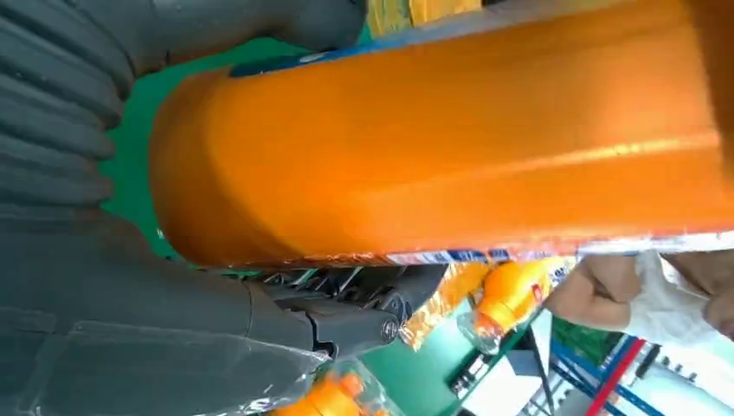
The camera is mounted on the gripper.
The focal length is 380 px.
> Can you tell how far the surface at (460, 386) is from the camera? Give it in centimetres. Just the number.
63.9
